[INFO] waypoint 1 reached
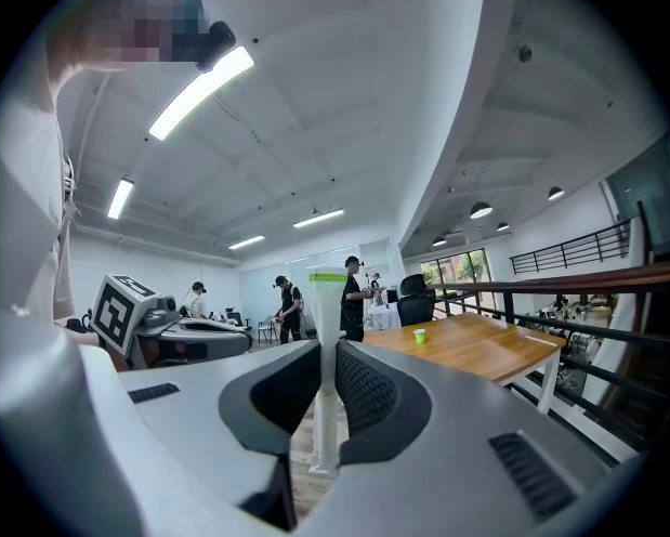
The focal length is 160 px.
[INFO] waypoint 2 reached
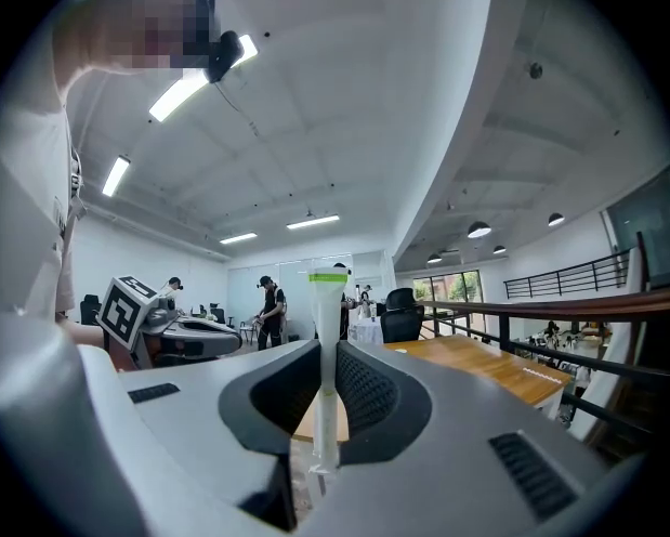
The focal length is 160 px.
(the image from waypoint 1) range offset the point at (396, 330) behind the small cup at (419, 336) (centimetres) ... 42
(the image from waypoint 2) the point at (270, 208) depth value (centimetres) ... 410
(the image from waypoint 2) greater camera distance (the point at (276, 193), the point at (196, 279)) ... point at (196, 279)
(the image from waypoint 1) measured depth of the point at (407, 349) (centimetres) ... 93
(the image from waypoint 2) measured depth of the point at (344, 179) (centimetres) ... 343
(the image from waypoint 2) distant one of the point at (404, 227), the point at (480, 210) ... point at (480, 210)
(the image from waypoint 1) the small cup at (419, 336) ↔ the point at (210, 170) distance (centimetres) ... 417
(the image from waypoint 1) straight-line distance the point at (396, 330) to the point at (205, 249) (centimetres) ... 554
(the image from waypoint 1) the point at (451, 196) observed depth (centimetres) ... 452
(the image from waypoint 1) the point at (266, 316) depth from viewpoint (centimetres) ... 509
